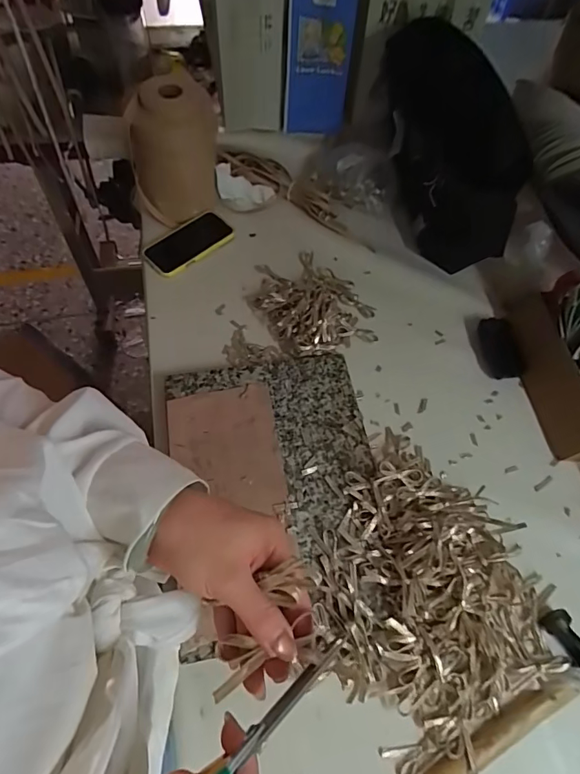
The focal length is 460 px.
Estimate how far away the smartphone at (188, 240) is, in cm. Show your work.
Edges: (151, 267), (225, 221)
Physical size parallel to the image plane ≈ 16.2 cm
Size in pixels = √((225 − 151)² + (267 − 221)²) = 87 px
Distance from the camera = focal length × physical size ÷ size in pixels = 460 × 16.2 ÷ 87 = 85.7 cm
